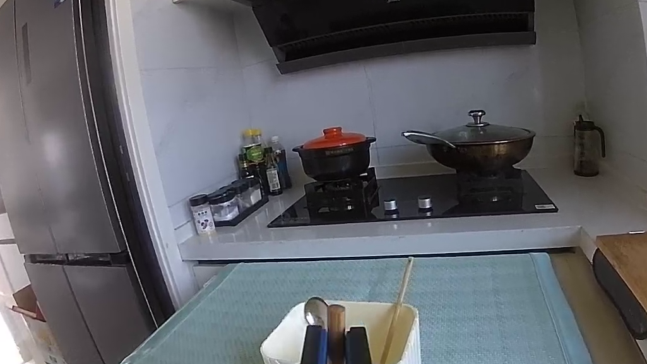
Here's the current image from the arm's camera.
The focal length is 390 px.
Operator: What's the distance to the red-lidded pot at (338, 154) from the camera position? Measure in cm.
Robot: Maybe 107 cm.
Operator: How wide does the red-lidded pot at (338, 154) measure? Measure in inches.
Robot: Probably around 8 in.
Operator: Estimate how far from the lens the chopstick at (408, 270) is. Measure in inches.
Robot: Its depth is about 30 in.
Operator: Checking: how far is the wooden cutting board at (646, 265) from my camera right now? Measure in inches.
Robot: The camera is 19 in from the wooden cutting board at (646, 265).
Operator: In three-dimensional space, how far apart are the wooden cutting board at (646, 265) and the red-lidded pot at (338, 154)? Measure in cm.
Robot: Best guess: 82 cm.
